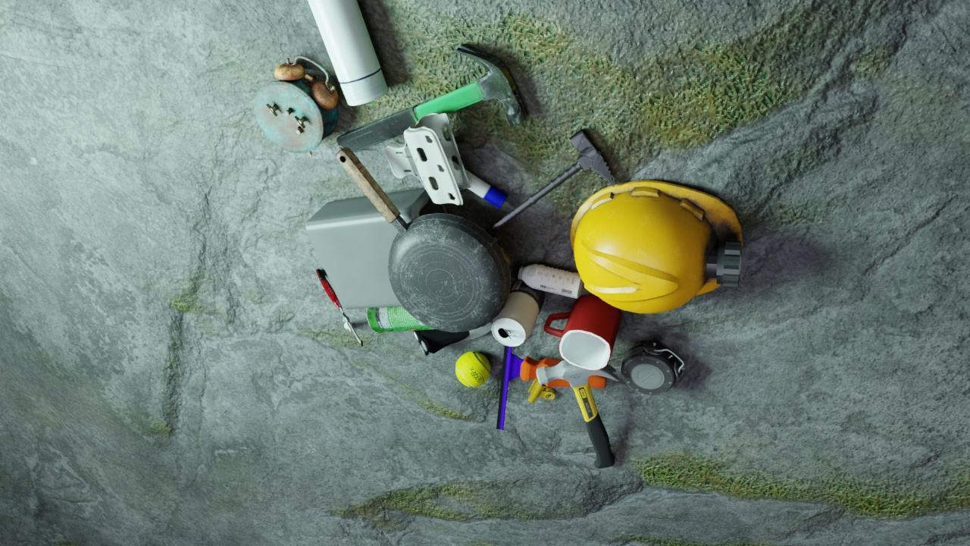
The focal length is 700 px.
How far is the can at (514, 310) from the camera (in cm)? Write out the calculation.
Edge pixels: (535, 289), (502, 345)
Physical size across the line of sight ≈ 10.6 cm
Size in pixels = √((535 − 502)² + (345 − 289)²) = 65 px
Depth = focal length × physical size ÷ size in pixels = 700 × 10.6 ÷ 65 = 114.2 cm
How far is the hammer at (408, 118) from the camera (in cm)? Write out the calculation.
Edge pixels: (337, 141), (525, 109)
Physical size across the line of sight ≈ 29.0 cm
Size in pixels = √((525 − 337)² + (141 − 109)²) = 191 px
Depth = focal length × physical size ÷ size in pixels = 700 × 29.0 ÷ 191 = 106.3 cm
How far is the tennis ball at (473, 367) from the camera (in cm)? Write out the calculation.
Edge pixels: (473, 351), (473, 387)
Physical size across the line of sight ≈ 6.7 cm
Size in pixels = 387 − 351 = 36 px
Depth = focal length × physical size ÷ size in pixels = 700 × 6.7 ÷ 36 = 130.3 cm
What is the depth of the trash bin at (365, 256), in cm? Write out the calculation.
Edge pixels: (306, 221), (415, 220)
Physical size across the line of sight ≈ 18.4 cm
Size in pixels = √((415 − 306)² + (221 − 220)²) = 109 px
Depth = focal length × physical size ÷ size in pixels = 700 × 18.4 ÷ 109 = 118.2 cm
